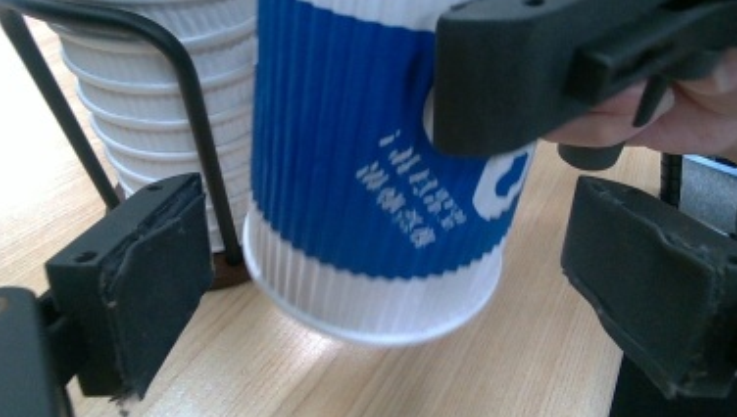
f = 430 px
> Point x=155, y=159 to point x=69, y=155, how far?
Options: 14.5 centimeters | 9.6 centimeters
14.5 centimeters
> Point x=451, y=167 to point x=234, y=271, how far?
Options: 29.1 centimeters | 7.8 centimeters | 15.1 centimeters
15.1 centimeters
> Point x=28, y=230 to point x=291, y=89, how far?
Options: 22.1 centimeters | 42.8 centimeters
22.1 centimeters
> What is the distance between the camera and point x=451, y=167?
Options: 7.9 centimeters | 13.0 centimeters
7.9 centimeters
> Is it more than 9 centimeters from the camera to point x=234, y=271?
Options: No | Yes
Yes
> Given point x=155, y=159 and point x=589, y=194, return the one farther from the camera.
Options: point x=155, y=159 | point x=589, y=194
point x=155, y=159
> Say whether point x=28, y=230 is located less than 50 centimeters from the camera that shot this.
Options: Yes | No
Yes
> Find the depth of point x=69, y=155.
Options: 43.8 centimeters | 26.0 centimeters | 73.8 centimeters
26.0 centimeters
